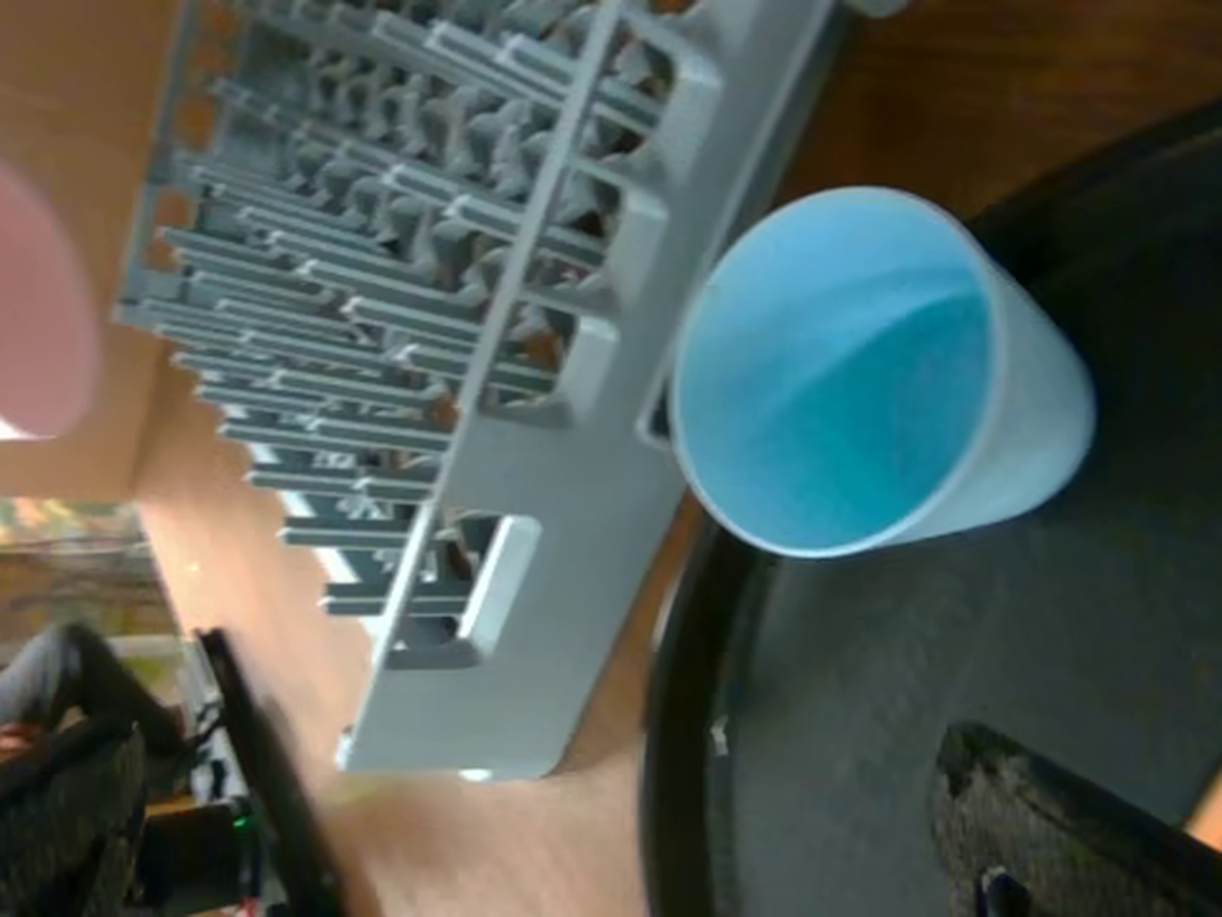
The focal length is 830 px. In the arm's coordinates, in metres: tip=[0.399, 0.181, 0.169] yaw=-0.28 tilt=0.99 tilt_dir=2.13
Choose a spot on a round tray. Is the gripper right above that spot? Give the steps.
Round tray: at (1090, 625)
Going straight down, the gripper lands at: (1052, 672)
Gap right in the image: about 0.009 m
Gap up in the image: about 0.012 m
Image right, in the arm's axes = (cos(yaw), sin(yaw)) = (cos(-0.28), sin(-0.28)) = (0.961, -0.276)
Image up, in the arm's axes = (-sin(yaw), cos(yaw)) = (0.276, 0.961)
Move = gap right * image right + gap up * image up = 0.009 * (0.961, -0.276) + 0.012 * (0.276, 0.961) = (0.012, 0.009) m
New position = tip + move = (0.399, 0.181) + (0.012, 0.009) = (0.411, 0.190) m
Distance to move = sqrt(0.012^2 + 0.009^2) = 0.015 m
Lined up (within 0.02 m)? 0.015 < 0.02, so yes
